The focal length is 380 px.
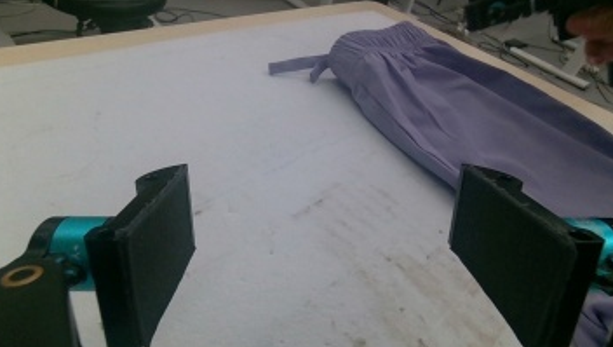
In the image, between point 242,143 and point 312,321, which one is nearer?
point 312,321

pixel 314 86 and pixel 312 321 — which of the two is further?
pixel 314 86

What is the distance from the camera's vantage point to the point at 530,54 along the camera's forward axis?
8.360ft

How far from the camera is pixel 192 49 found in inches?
14.36

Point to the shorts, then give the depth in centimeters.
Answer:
[479,117], 34.7 centimeters

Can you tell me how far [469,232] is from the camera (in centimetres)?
10.0

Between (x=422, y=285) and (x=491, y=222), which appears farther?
(x=422, y=285)

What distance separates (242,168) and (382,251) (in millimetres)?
104

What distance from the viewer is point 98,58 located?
321 millimetres

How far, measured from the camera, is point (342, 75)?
0.343 metres

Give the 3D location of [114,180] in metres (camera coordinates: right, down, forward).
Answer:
(-0.116, 0.004, 0.221)

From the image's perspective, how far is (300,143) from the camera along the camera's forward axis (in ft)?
0.933

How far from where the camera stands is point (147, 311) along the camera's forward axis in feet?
0.235

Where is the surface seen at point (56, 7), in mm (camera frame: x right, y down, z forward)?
(-617, -408, 909)

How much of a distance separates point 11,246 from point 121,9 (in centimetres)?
94.3

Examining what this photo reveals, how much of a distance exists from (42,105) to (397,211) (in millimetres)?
258

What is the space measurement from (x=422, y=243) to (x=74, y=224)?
201mm

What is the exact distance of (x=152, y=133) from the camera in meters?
0.260
